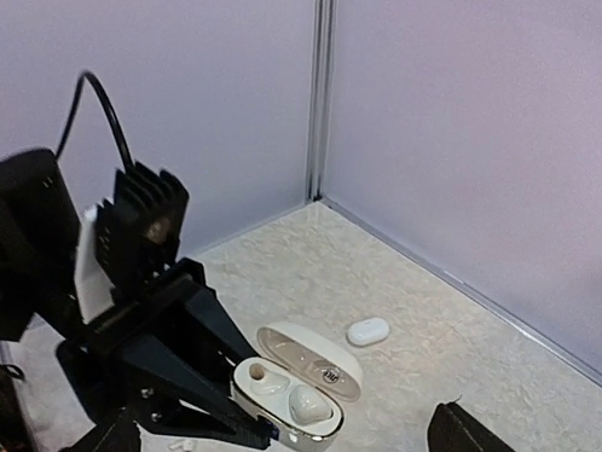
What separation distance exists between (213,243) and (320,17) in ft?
1.683

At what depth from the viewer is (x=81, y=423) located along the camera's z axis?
456mm

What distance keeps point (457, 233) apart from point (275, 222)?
0.368 metres

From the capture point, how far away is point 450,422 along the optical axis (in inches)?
3.33

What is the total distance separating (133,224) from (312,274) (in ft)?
1.975

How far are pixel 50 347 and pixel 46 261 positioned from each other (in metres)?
0.446

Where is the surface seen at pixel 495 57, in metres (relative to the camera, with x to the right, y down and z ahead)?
(0.297, -0.253, 0.544)

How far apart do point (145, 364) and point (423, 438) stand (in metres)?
0.442

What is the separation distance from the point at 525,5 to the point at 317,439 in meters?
0.602

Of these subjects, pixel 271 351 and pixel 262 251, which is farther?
pixel 262 251

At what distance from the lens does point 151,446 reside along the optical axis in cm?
44.8

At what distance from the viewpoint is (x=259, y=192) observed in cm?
87.6

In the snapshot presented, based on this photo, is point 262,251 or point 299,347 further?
point 262,251

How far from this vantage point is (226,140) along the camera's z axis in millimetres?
754

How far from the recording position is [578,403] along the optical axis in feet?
1.654

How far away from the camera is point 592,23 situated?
410 millimetres

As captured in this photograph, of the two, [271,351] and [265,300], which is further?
[265,300]

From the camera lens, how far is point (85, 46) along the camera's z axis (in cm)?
49.4

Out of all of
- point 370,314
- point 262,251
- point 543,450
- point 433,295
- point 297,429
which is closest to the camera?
point 297,429

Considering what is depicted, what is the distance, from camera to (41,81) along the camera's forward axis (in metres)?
0.475

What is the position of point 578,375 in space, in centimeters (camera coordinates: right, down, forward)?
(46.1, 24.6, 54.7)

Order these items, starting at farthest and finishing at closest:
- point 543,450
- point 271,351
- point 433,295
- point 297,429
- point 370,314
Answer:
1. point 433,295
2. point 370,314
3. point 543,450
4. point 271,351
5. point 297,429

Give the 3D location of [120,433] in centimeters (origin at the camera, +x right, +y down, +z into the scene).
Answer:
(-4.2, 4.9, 8.2)
